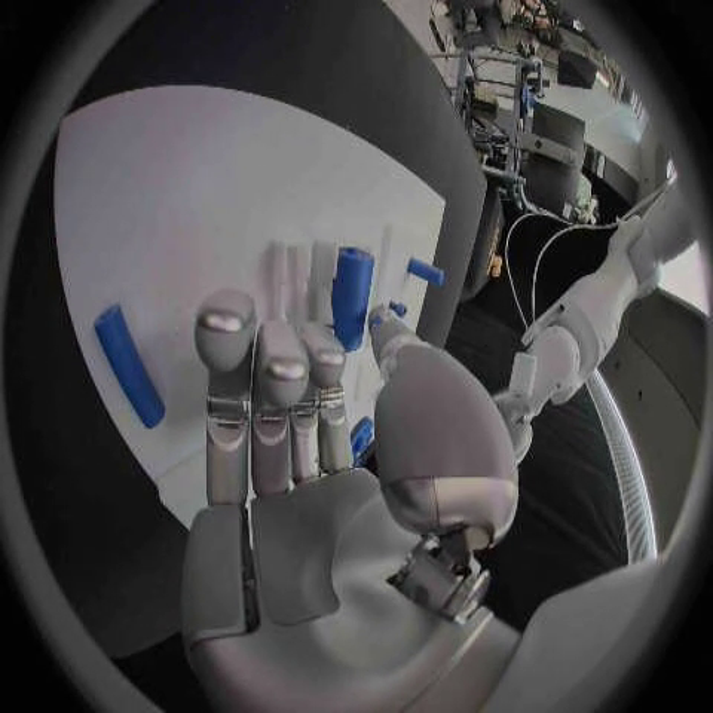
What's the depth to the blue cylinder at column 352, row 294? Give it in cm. ~13.4 cm.
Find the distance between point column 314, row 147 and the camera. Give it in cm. ~9.5 cm.
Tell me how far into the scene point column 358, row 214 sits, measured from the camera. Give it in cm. ~14.1 cm.
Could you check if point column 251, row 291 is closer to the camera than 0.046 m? No.
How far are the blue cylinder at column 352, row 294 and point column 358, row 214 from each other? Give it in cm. ~5.5 cm.
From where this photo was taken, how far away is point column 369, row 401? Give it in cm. ~29.8 cm.
